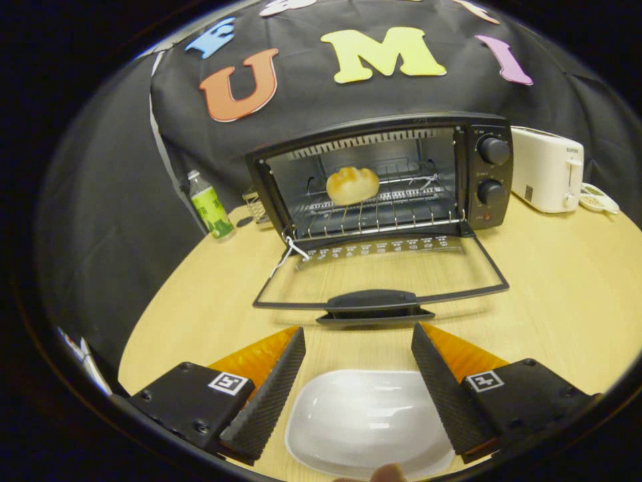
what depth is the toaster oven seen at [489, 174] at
0.186 m
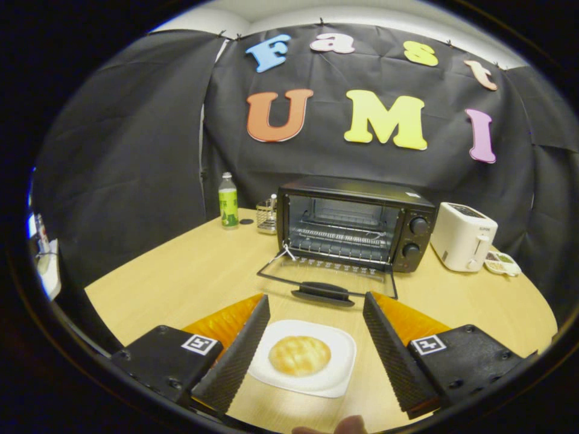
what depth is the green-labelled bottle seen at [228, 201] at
0.598 m
